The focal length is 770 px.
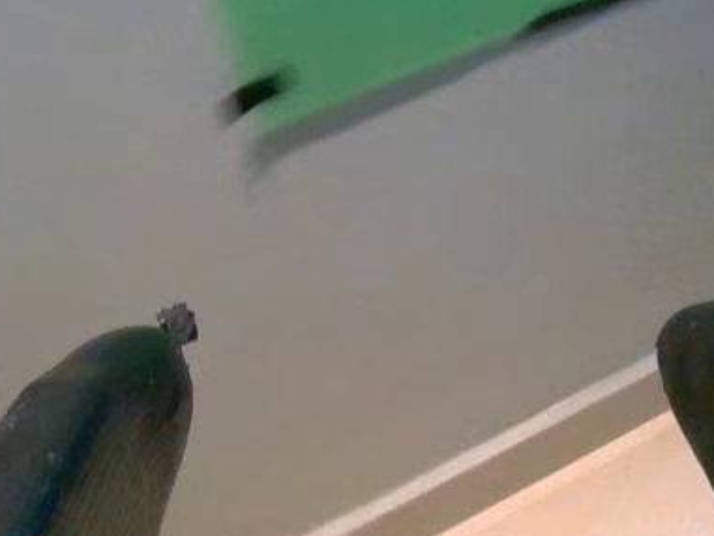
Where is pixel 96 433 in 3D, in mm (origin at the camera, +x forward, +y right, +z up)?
(72, -24, -16)

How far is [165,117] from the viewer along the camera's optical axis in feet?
1.472

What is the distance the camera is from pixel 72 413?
72mm

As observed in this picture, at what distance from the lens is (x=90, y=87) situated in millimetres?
423

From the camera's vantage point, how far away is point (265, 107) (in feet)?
1.535

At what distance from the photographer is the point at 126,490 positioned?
7.8cm

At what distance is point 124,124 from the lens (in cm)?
44.2

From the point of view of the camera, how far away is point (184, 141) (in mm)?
462

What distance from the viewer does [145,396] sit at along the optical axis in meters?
0.084

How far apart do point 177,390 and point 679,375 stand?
64mm

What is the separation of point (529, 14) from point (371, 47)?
0.119m

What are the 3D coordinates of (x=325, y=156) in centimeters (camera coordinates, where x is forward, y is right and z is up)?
(50.9, -2.1, 7.4)

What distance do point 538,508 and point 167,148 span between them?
64.8 cm

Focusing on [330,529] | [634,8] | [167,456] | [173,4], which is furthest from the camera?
[330,529]

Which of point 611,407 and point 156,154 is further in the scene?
point 611,407

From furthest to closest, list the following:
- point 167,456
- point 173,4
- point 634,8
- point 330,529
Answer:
1. point 330,529
2. point 634,8
3. point 173,4
4. point 167,456

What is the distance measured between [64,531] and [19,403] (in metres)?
0.017

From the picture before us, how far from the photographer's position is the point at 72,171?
447mm

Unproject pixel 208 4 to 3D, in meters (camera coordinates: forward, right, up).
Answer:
(0.418, -0.081, 0.145)

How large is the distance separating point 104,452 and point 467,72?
18.95 inches

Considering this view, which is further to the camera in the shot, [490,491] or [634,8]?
[490,491]

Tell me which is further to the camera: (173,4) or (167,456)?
(173,4)

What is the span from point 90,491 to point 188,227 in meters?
0.438
